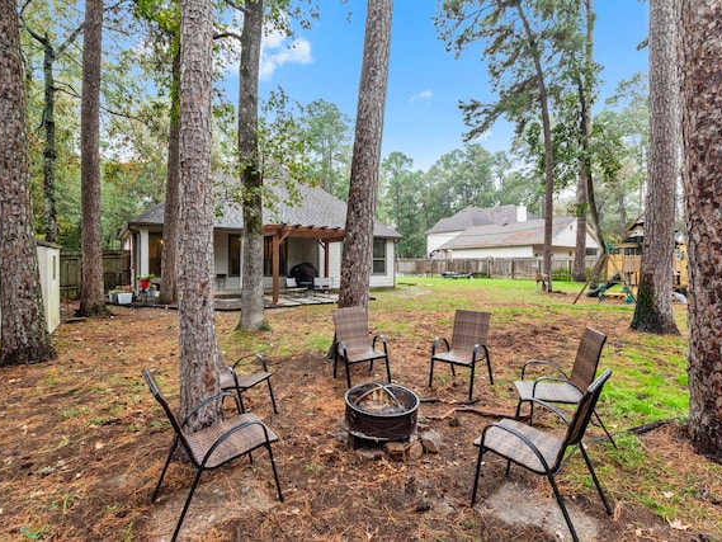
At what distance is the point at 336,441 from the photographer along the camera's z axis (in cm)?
291

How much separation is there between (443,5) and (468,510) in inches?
601

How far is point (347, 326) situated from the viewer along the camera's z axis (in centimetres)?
446

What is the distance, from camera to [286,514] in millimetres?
2092

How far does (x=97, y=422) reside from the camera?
340 centimetres

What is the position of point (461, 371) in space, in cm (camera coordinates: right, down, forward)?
(143, 142, 482)

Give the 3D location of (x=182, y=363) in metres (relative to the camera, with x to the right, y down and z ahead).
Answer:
(-1.34, 0.70, 2.65)

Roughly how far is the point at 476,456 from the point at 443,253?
1374 inches

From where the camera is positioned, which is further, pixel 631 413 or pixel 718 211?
pixel 631 413

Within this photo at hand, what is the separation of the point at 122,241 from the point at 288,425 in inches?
745

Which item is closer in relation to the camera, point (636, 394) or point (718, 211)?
point (718, 211)

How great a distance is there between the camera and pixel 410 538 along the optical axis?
1885 millimetres

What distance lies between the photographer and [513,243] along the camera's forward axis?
89.1 ft

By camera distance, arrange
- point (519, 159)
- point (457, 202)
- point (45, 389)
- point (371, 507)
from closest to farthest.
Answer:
point (371, 507)
point (45, 389)
point (519, 159)
point (457, 202)

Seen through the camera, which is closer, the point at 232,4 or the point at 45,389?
the point at 45,389

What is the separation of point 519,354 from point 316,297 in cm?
875

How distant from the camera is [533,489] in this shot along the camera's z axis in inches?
90.0

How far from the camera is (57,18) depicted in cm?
1120

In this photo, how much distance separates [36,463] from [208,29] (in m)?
3.58

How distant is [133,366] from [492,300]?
1077 centimetres

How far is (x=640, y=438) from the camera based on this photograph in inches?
111

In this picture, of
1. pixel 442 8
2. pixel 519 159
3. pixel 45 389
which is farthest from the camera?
pixel 519 159

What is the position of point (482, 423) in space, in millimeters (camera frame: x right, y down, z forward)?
(1159, 1440, 3215)
